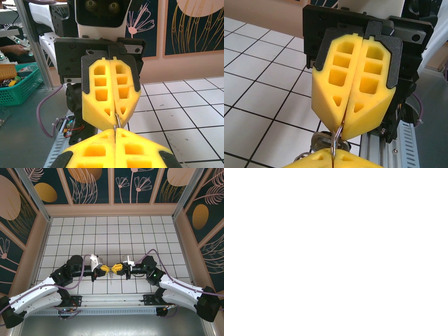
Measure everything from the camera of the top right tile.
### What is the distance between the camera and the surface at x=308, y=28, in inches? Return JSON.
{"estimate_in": 5.7}

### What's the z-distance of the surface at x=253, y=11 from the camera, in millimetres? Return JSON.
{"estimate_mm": 731}

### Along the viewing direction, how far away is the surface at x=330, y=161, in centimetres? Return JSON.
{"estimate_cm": 7.4}

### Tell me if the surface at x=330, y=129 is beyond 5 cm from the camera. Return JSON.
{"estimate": true}

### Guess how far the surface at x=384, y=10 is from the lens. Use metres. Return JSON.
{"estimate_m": 0.142}

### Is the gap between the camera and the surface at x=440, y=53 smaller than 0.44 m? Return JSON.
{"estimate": false}

